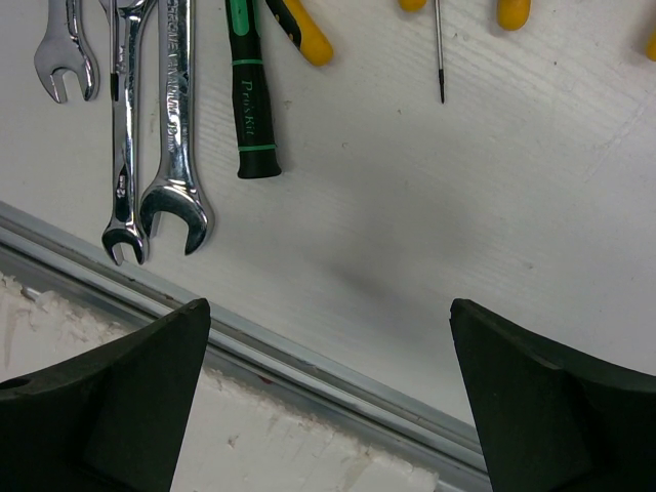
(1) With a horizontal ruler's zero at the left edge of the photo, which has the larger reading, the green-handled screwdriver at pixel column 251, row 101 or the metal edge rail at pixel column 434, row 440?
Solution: the metal edge rail
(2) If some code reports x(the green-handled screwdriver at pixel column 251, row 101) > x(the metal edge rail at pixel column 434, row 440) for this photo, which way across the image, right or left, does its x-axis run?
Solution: left
